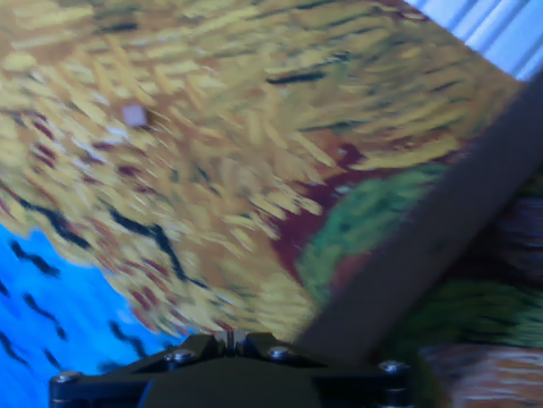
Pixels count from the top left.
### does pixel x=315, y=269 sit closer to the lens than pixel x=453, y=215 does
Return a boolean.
False

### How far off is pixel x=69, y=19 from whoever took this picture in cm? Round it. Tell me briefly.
Roughly 54 cm from the viewpoint.

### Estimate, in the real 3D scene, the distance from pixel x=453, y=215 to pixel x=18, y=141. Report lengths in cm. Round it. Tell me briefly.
Estimated: 45 cm.

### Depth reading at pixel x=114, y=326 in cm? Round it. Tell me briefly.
Somewhere near 55 cm.

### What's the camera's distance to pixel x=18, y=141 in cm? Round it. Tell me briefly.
Approximately 54 cm.

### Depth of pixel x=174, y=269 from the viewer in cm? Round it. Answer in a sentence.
The camera is 55 cm from pixel x=174, y=269.

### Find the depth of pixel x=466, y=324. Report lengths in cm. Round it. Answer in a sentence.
That's 54 cm.

